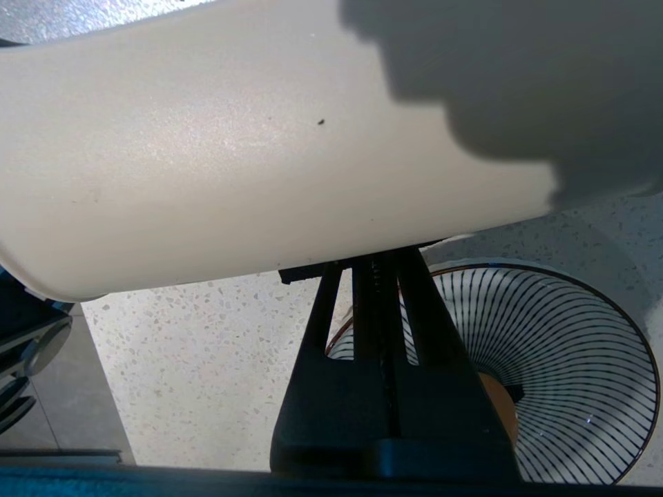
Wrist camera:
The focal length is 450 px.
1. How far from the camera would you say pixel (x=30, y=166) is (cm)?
6.3cm
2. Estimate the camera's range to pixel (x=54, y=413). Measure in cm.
164.9cm
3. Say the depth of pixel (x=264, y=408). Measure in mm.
291mm
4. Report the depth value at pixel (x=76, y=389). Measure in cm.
158.8cm
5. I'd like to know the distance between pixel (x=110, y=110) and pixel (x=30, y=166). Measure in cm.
1.4cm
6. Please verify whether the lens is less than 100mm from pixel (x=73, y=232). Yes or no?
yes
